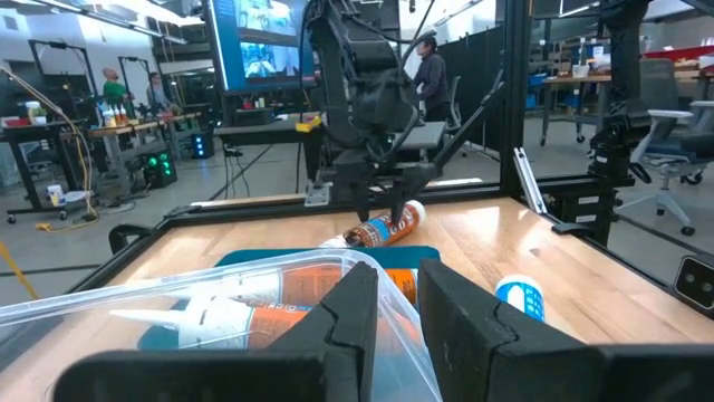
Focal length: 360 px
**How much is the distance from the spot at pixel (405, 123) to the table at (457, 210)?**
0.349 m

**How much is the distance from the spot at pixel (573, 300) to the spot at pixel (575, 25)?**
5.085 m

**How much is the distance from the spot at pixel (358, 237) to the spot at pixel (196, 74)?**
5.068 m

**How much is the distance from the spot at pixel (288, 222) to the spot at pixel (161, 168)?**
3.964 m

